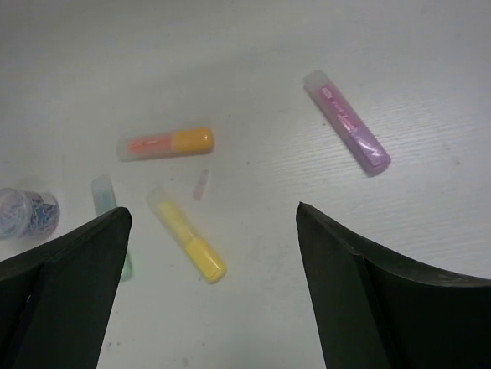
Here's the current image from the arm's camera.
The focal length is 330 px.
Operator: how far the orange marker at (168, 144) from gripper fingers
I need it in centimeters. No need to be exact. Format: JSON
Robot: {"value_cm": 23}
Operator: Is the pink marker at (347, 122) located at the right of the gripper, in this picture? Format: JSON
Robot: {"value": true}
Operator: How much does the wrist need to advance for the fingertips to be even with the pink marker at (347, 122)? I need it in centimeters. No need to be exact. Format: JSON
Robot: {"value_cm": 16}
